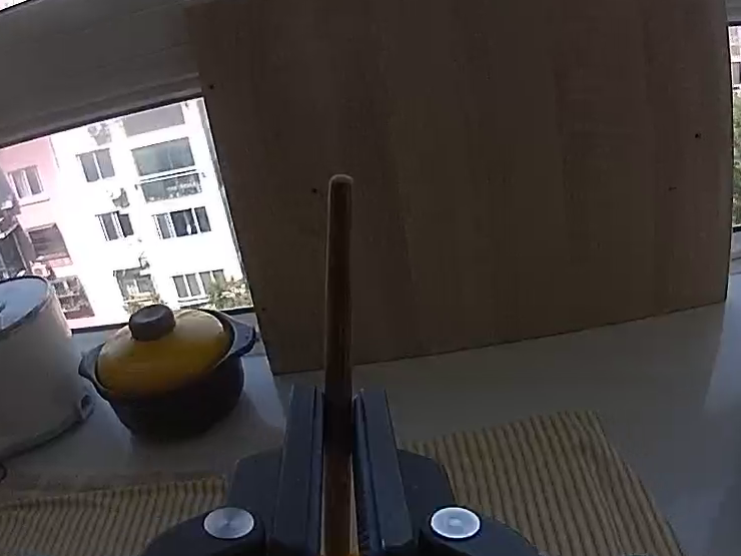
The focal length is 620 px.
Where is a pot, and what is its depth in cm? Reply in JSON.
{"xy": [168, 373], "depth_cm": 58.5}
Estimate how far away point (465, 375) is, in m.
0.626
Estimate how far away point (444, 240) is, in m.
0.625
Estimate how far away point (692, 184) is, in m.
0.584
